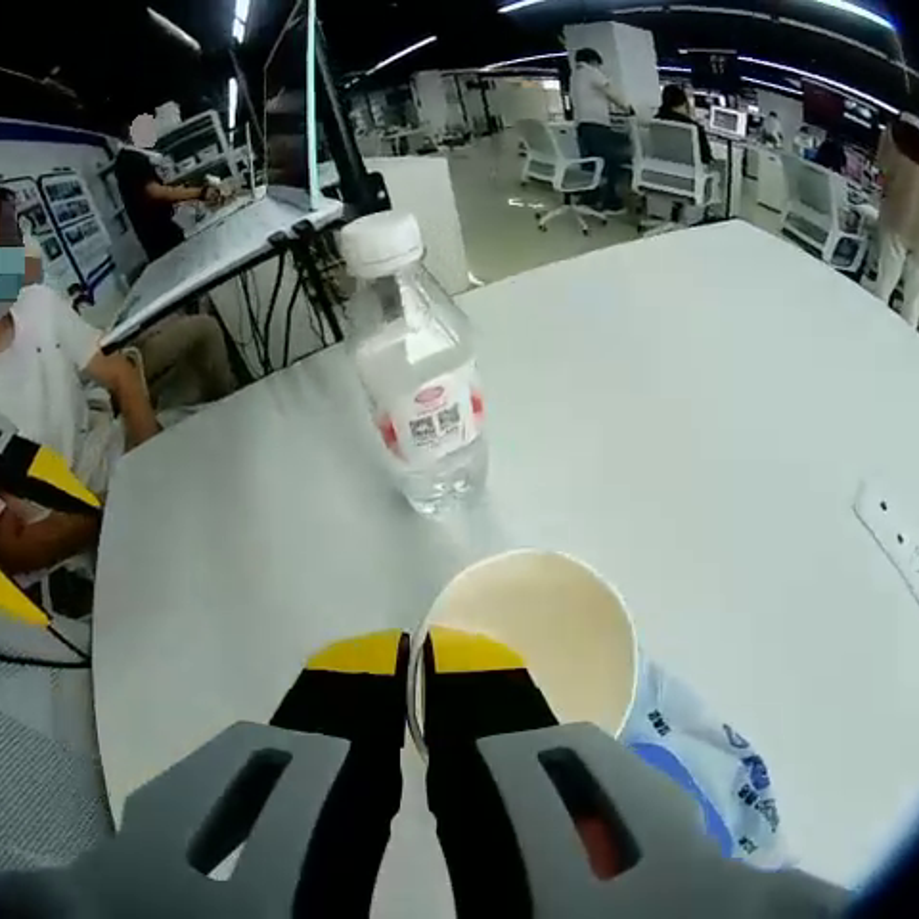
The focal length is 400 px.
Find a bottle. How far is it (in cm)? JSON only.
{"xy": [414, 393], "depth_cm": 17.0}
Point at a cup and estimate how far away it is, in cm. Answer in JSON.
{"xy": [540, 623], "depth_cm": 11.2}
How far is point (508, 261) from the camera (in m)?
2.182
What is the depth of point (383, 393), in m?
0.174
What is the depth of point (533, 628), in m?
0.113
